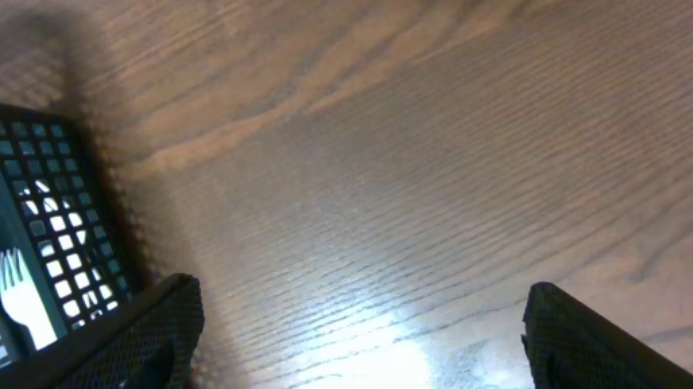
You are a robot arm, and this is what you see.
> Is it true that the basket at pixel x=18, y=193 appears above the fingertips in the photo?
Yes.
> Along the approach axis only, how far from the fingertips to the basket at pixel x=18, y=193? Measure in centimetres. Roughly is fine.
Roughly 13cm.
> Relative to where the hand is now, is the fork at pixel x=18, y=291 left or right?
Left.
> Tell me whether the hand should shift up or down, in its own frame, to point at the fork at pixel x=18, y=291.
Down.
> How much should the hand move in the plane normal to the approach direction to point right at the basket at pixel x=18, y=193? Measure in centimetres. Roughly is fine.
Left 19cm and down 5cm.
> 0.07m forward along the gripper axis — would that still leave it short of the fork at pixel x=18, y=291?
Yes.
